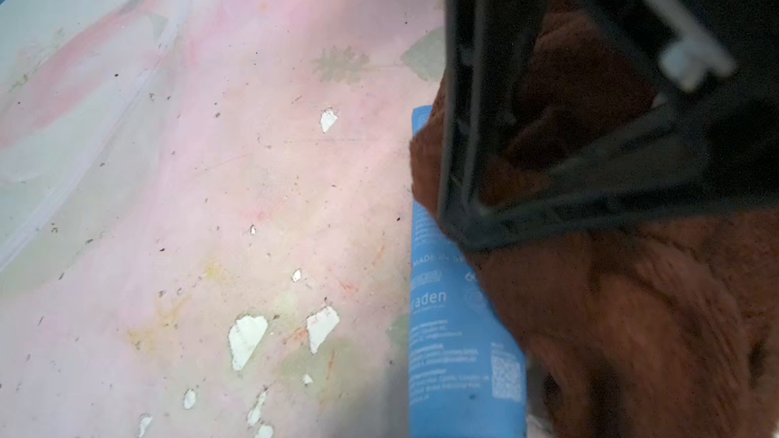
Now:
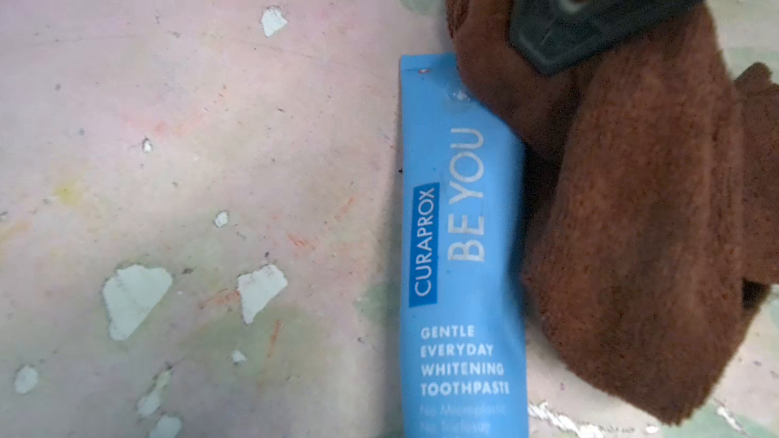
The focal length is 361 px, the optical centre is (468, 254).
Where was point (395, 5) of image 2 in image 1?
[412, 81]
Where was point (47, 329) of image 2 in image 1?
[200, 364]
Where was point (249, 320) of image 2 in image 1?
[314, 350]
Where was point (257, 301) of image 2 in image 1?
[319, 336]
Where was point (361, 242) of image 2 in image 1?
[391, 281]
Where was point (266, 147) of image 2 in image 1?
[324, 216]
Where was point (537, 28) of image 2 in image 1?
moved
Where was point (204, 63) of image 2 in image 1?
[285, 162]
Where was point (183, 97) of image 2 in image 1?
[273, 190]
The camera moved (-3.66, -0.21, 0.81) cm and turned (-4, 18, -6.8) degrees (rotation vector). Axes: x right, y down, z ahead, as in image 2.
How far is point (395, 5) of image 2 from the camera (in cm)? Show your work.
Match in image 1: (412, 81)
Lens distortion: small, but non-square pixels can throw off triangulation
Estimated depth ≈ 13.4 cm
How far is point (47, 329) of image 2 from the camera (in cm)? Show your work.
Match in image 1: (200, 364)
Lens distortion: small
Corrected for the turn = (200, 364) rotated by (4, -18, 6.8) degrees = (-47, 321)
Shift in x = -47 - 47 = -94 px
Pixels from centre = -47 - 468 = -515 px
Depth = (focal length · move right - pixels from centre · move ahead) / shift = (361 · (-3.66) - (-515) · 0.81) / (-94) = (-1321.26 - (-417.15)) / (-94) = -904.11 / (-94) = 9.6 cm
